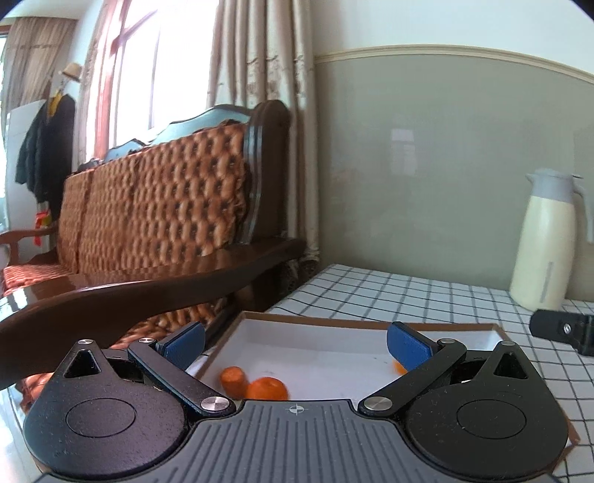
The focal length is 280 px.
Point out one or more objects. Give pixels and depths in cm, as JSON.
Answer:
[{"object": "orange fruit", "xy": [268, 388], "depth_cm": 22.3}, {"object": "woven cushion", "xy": [149, 208], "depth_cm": 72.6}]

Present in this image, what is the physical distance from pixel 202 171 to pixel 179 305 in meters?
0.393

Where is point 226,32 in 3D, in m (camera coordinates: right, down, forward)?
(-0.211, -0.668, 0.606)

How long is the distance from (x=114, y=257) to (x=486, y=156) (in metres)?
1.132

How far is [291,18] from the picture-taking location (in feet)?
1.828

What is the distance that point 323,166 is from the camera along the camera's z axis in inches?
26.79

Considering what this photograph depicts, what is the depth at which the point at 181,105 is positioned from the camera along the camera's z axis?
1.010 m

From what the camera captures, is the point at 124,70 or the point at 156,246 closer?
the point at 156,246

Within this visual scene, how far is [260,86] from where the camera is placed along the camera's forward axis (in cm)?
62.7

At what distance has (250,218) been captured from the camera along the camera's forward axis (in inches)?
22.89

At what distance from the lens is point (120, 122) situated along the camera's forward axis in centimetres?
133.8

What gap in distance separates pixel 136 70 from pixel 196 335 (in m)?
1.822

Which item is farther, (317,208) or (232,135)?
(317,208)

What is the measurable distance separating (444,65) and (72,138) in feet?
6.916

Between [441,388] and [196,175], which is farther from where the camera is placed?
[196,175]

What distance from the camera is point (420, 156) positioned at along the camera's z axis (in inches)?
22.13

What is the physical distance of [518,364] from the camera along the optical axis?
67 millimetres

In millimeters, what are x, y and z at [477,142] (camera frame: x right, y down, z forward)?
(403, -255, 485)
